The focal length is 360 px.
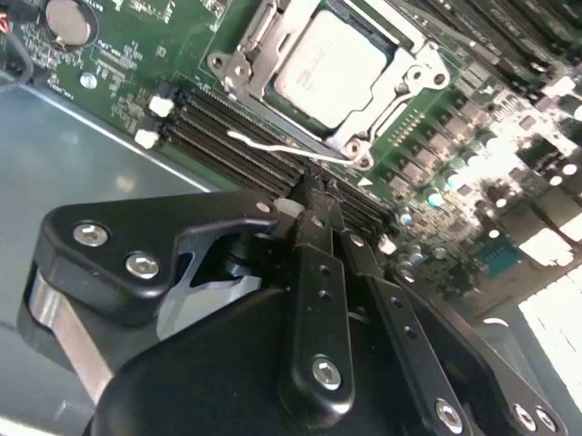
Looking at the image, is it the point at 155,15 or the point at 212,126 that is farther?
the point at 212,126

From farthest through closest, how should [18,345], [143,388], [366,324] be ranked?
[18,345] > [366,324] > [143,388]

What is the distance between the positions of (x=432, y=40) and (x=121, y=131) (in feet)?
0.550

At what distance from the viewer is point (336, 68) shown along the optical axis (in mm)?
168

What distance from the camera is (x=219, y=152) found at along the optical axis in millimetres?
204

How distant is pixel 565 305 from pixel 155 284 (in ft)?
0.686

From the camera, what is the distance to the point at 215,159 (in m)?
0.206

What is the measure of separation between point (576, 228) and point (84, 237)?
0.222m

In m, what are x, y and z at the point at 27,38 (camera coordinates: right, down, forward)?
(-0.130, -0.088, 0.177)

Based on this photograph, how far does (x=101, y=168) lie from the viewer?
7.62 inches

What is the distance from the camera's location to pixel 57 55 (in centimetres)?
18.0

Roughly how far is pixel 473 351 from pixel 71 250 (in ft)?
0.315

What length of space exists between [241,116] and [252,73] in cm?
2.5

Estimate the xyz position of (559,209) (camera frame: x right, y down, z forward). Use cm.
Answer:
(14.5, -0.4, 19.2)

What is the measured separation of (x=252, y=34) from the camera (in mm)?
164

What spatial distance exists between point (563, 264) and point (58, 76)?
289 mm

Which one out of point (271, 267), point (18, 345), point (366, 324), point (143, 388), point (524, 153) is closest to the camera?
point (143, 388)

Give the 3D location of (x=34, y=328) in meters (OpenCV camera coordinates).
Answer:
(-0.054, 0.024, 0.076)

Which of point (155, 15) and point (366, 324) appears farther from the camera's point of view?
point (155, 15)

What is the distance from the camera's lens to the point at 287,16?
158mm

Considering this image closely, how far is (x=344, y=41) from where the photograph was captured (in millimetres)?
161

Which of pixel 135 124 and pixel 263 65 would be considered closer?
pixel 263 65

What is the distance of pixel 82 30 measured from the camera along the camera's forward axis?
6.60 inches
